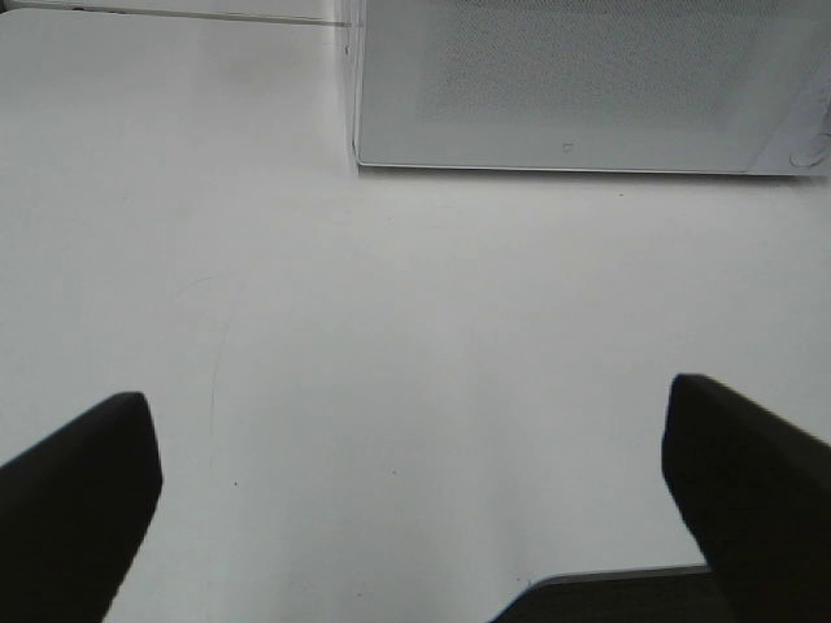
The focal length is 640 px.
[request] whats the distance gripper tips -> the microwave @ [540, 85]
I need it in mm.
[reply] 397 millimetres
